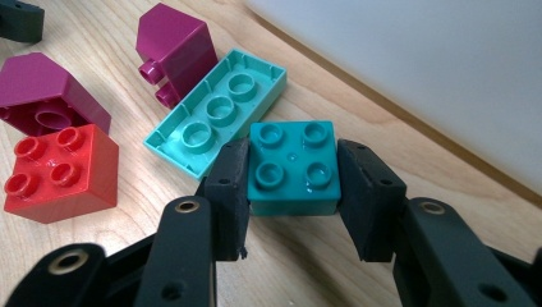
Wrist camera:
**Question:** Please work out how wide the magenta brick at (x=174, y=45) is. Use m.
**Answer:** 0.037

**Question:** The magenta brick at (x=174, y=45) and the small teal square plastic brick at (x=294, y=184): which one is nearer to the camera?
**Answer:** small teal square plastic brick

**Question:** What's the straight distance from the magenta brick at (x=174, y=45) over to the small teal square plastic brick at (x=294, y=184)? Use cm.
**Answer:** 8.0

